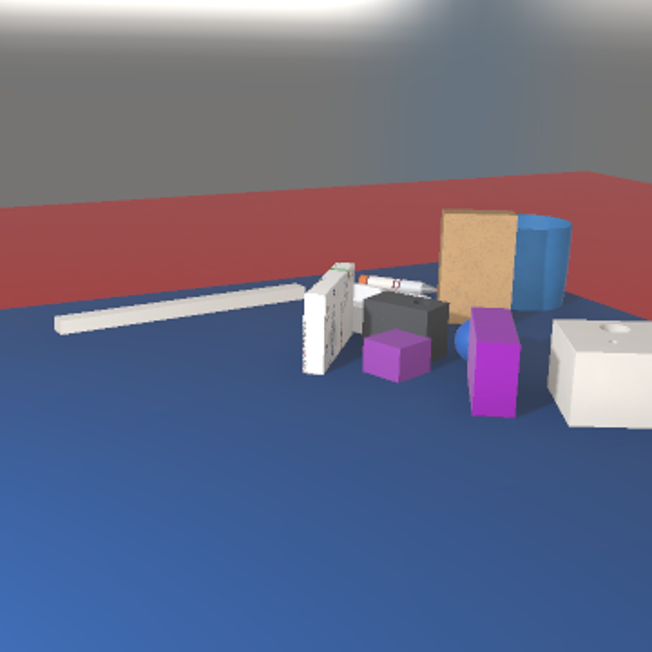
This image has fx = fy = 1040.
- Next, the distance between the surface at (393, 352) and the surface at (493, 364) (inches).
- Approx. 4.4 inches
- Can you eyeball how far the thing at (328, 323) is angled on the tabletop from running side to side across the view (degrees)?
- Approx. 77°
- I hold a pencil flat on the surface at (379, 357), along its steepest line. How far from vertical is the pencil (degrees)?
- Approx. 0°
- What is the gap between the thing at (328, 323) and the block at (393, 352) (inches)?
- Approx. 1.3 inches
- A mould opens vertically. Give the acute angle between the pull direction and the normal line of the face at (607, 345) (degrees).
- Approx. 1°
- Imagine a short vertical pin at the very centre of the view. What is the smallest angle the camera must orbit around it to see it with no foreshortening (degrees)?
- Approx. 17°
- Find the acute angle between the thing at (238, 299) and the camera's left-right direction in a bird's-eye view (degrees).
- Approx. 33°
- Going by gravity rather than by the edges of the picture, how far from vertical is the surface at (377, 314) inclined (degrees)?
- Approx. 0°
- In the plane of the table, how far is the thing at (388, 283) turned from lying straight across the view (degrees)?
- Approx. 24°
